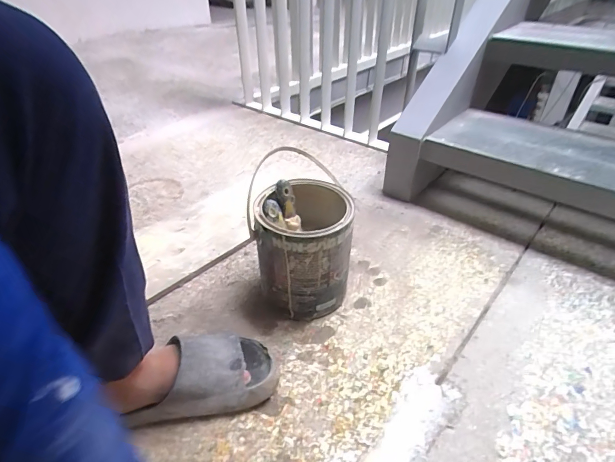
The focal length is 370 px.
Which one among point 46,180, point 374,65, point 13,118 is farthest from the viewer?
point 374,65

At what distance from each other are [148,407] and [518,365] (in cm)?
55.1

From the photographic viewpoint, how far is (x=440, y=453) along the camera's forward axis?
1.595 feet

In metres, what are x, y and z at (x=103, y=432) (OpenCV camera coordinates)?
(-0.158, 0.155, 0.284)

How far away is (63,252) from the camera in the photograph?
30.9 cm

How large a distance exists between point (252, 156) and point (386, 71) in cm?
133.7

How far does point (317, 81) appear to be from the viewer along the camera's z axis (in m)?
1.736

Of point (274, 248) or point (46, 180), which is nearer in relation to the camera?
point (46, 180)

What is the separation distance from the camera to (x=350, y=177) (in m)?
1.043

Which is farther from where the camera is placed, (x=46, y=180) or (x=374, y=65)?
(x=374, y=65)

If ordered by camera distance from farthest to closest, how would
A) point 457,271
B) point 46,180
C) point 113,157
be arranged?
point 457,271, point 113,157, point 46,180

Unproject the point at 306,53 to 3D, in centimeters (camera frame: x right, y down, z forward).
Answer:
(-0.5, -80.4, 170.9)

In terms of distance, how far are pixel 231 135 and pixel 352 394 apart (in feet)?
3.247

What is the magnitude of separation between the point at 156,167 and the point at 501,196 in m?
0.951

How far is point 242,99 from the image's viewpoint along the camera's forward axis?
1.529 m

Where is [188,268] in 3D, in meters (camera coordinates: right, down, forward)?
(-0.238, 0.075, 0.744)

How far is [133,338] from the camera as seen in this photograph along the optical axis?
0.414 metres

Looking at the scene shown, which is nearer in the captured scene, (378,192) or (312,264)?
(312,264)

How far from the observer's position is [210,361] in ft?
1.737

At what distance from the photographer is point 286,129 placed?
1318mm

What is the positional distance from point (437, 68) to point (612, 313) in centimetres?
65.7

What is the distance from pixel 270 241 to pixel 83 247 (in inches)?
11.49

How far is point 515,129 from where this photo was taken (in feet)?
2.798
